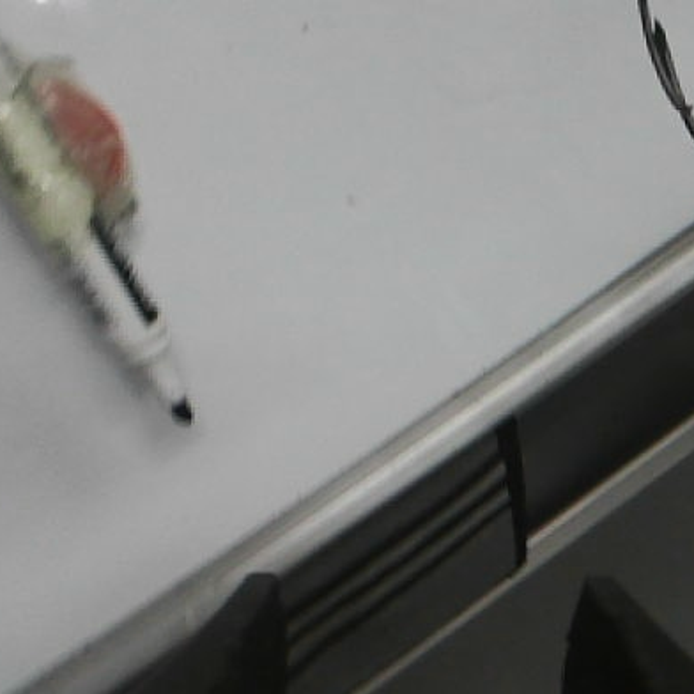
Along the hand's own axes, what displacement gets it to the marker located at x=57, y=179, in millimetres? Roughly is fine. 80mm left, 47mm up, 102mm forward
